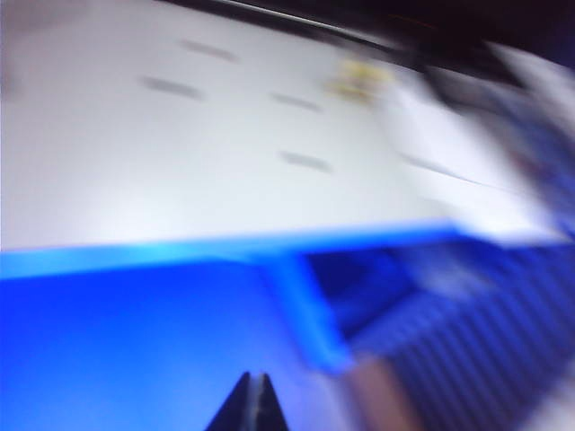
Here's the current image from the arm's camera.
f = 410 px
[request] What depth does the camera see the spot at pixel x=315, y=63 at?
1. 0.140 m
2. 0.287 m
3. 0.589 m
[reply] 3. 0.589 m
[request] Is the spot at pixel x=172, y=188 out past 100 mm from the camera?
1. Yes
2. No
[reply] 1. Yes
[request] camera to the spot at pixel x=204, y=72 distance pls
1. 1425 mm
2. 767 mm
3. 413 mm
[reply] 3. 413 mm
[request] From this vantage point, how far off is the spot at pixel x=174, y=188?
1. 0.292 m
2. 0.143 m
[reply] 1. 0.292 m
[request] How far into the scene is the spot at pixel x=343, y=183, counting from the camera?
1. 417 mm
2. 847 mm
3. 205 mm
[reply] 1. 417 mm
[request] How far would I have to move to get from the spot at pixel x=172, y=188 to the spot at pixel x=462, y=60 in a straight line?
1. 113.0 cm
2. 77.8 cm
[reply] 2. 77.8 cm
